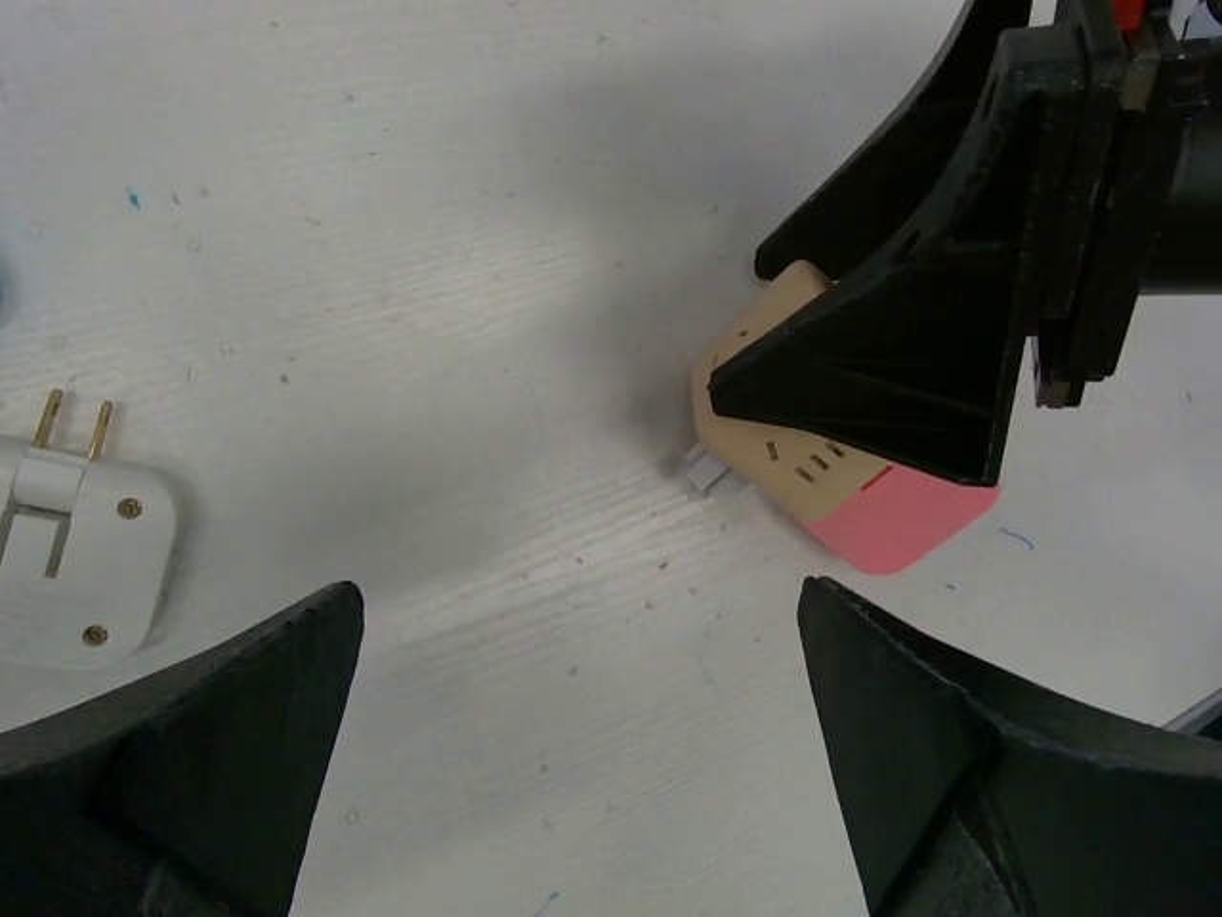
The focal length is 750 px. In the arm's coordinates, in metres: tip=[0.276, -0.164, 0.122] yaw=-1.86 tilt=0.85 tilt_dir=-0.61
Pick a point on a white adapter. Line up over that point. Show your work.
White adapter: pixel (86, 524)
Going straight down, the gripper lands at: (483, 521)
Offset right in the image ≈ -0.110 m
Offset up in the image ≈ 0.006 m
Image right, in the arm's axes = (cos(yaw), sin(yaw)) = (cos(-1.86), sin(-1.86)) = (-0.285, -0.958)
Image up, in the arm's axes = (-sin(yaw), cos(yaw)) = (0.958, -0.285)
Move = offset right · image right + offset up · image up = -0.110 · (-0.285, -0.958) + 0.006 · (0.958, -0.285) = (0.037, 0.104) m
Target = tip + move = (0.276, -0.164) + (0.037, 0.104) = (0.313, -0.060) m
Length of the move = √(0.037² + 0.104²) = 0.110 m
Already lined up (within 0.02 m)? 0.110 ≥ 0.02, so no
